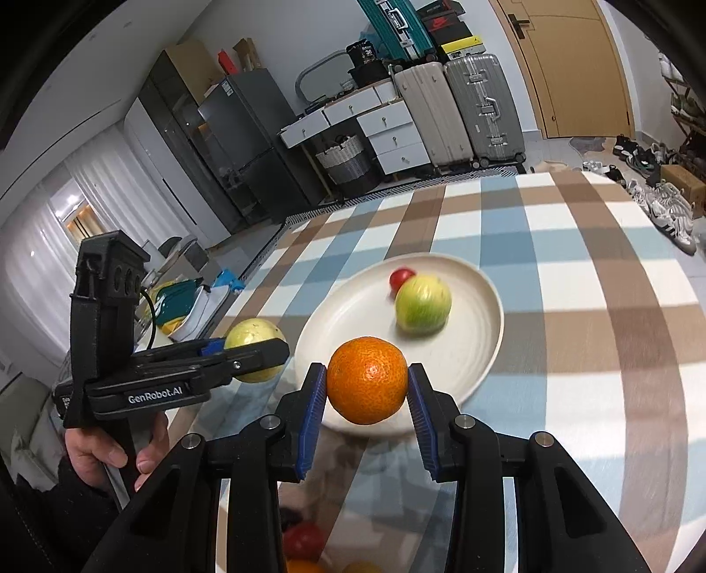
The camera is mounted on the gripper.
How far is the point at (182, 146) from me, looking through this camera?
200.1 cm
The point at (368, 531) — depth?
14.0 cm
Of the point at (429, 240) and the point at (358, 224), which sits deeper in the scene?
The point at (358, 224)
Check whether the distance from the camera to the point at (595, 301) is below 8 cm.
No
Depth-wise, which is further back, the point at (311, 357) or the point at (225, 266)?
The point at (225, 266)
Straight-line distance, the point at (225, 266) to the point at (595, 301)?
272.9 cm
